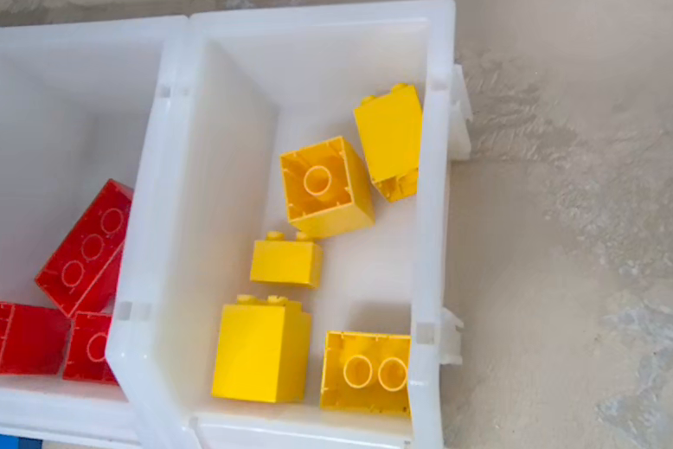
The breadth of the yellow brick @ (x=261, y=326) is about 4.1 cm.
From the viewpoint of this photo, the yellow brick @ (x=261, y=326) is 26.2 cm away.
